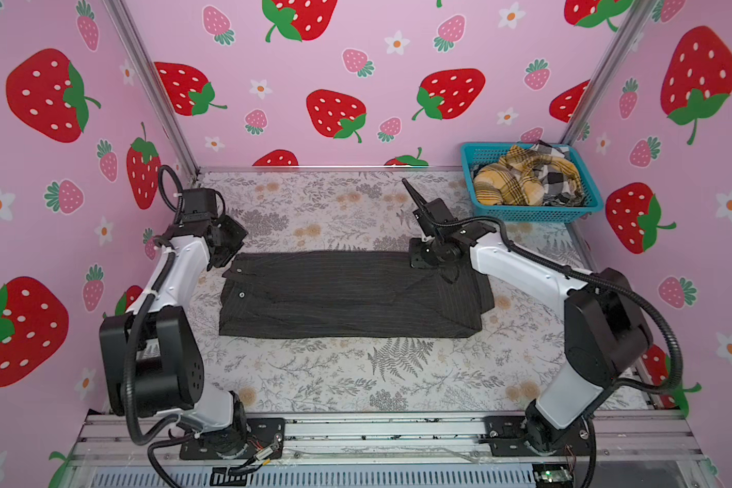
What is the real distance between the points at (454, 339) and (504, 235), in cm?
37.4
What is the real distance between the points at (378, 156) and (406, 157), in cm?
9.3
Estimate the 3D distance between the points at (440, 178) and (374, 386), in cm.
66.7
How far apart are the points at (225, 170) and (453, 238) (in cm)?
85.2
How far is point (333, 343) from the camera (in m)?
0.881
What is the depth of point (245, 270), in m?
0.975
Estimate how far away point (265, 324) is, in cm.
90.9
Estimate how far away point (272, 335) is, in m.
0.873
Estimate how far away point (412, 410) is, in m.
0.791
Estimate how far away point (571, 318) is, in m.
0.469
